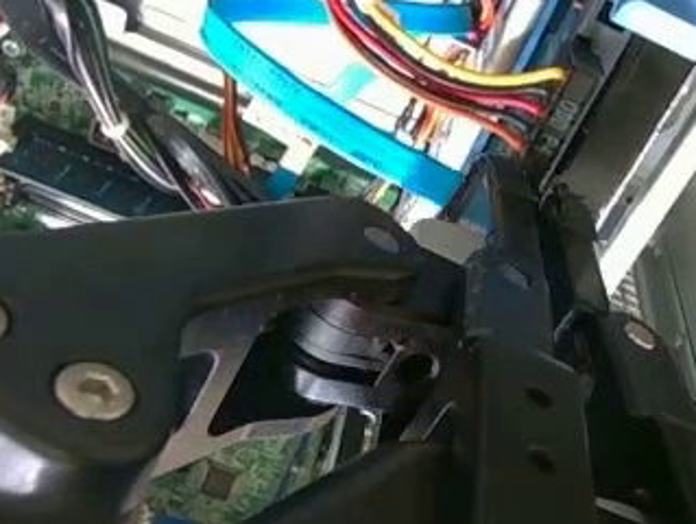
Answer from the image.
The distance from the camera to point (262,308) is 0.097 meters.
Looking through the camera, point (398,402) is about 0.111 meters away.
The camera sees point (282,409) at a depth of 0.105 meters.
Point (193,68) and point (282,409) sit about 0.241 meters from each other.
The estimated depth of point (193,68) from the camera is 0.325 meters.
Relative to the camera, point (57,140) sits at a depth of 0.333 meters.
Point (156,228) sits 0.095 meters from the camera.
